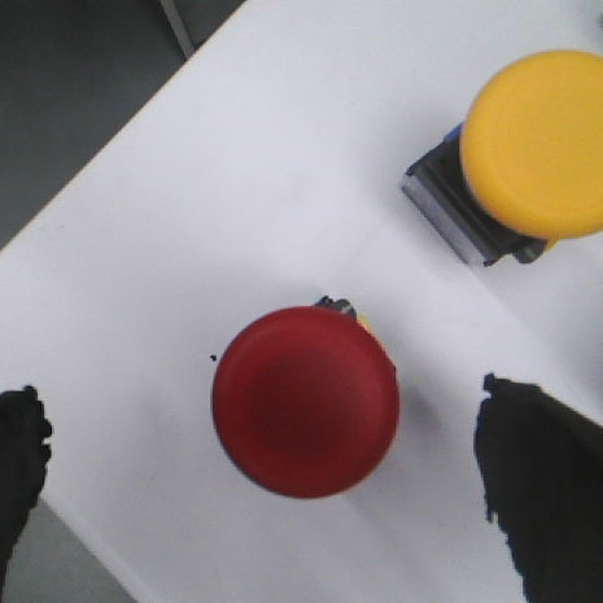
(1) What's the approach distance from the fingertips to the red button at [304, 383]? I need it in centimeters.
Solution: 1.7
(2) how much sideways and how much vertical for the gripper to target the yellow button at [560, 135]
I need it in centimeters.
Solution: 6.0 to the right, 5.5 up
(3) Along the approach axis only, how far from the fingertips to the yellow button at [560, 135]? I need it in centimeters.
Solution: 3.2
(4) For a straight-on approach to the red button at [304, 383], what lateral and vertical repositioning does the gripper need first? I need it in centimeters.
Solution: 0.9 to the right, 0.7 up
